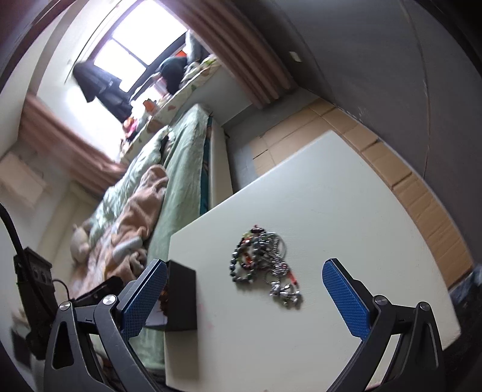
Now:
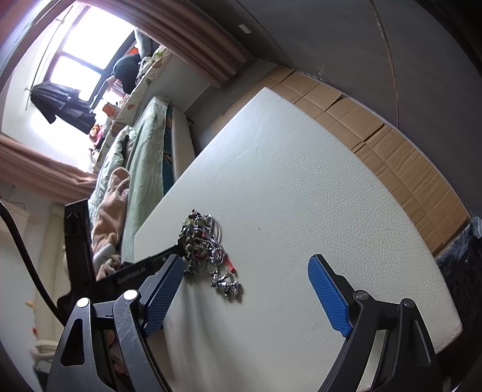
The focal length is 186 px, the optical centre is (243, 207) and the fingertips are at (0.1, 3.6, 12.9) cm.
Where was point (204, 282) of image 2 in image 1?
[260, 290]
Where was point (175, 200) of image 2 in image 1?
[231, 213]
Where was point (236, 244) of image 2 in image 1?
[300, 261]
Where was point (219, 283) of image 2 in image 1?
[280, 292]
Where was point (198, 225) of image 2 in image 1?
[263, 240]
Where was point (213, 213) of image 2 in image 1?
[279, 231]
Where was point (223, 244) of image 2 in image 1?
[286, 260]
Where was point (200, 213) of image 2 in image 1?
[265, 230]
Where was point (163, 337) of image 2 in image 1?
[196, 337]
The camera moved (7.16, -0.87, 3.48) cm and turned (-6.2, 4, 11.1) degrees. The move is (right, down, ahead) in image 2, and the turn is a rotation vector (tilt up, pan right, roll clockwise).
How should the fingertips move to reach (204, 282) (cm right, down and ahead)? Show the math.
Same point in image 1: (260, 290)
Lens distortion: too large to triangulate
Estimated depth ≈ 20.5 cm
Right of the camera ≈ -4.7 cm
Down from the camera ≈ 8.9 cm
From the fingertips = (right, down, depth) - fingertips = (-4.7, 8.9, 20.5) - (0.1, 3.6, 12.9) = (-4.8, 5.3, 7.6) cm
Would the fingertips close on that exact spot? no
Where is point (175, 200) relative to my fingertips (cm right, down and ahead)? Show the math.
Same point in image 1: (231, 213)
Lens distortion: too large to triangulate
Estimated depth ≈ 31.1 cm
Right of the camera ≈ -12.0 cm
Down from the camera ≈ -1.1 cm
From the fingertips = (right, down, depth) - fingertips = (-12.0, -1.1, 31.1) - (0.1, 3.6, 12.9) = (-12.1, -4.7, 18.2) cm
Would the fingertips close on that exact spot? no
